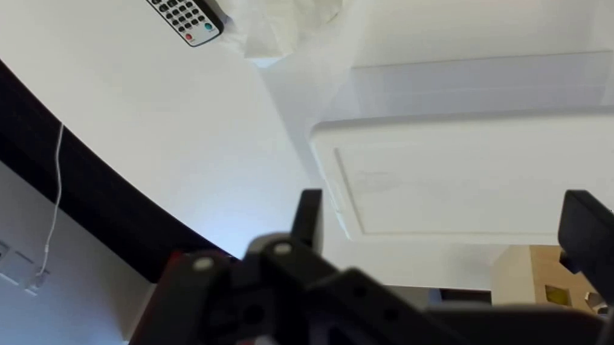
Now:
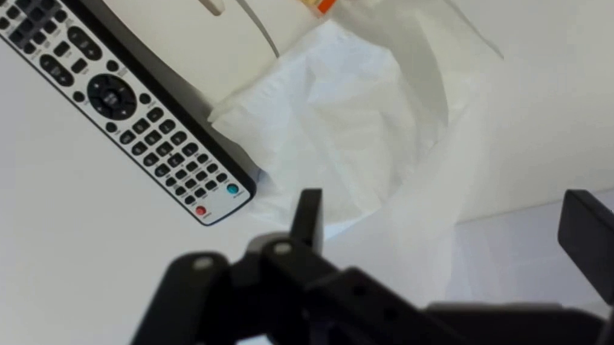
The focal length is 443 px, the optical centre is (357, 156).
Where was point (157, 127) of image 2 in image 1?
out of view
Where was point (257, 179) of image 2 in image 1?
[225, 21]
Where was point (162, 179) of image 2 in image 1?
[163, 13]
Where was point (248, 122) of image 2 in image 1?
out of view
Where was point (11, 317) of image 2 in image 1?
[65, 85]
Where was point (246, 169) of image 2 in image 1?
[217, 14]
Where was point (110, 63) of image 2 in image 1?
out of view
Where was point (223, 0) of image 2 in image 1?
out of view
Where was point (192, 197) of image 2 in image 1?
[183, 28]
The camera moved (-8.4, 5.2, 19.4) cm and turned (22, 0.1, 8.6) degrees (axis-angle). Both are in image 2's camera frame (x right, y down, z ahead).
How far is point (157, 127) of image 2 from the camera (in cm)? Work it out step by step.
Match in image 1: out of view, so can't triangulate
Depth: about 28.2 cm
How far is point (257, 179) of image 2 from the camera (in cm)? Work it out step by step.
Match in image 1: (225, 21)
Lens distortion: small
With the camera's turn undone = (225, 21) rotated by (-22, -0.1, -8.6) degrees = (223, 215)
Shift in y = 215 - 179 = 36 px
Pixels from centre = 215 - 156 = 59 px
Depth = (focal length * move down - pixels from centre * move ahead) / shift = (443 * 5.2 - 59 * 19.4) / 36 = (2303.6 - 1144.6) / 36 = 1159 / 36 = 32.2 cm
